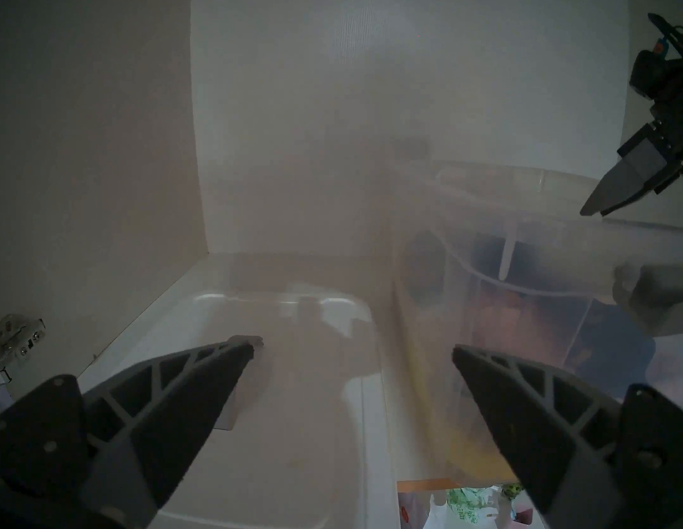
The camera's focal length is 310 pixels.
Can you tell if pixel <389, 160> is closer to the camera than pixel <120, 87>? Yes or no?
No

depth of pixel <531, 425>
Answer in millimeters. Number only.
67

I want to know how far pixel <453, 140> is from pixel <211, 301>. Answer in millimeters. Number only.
556

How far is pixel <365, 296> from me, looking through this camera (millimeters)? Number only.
521

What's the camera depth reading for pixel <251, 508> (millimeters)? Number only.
199

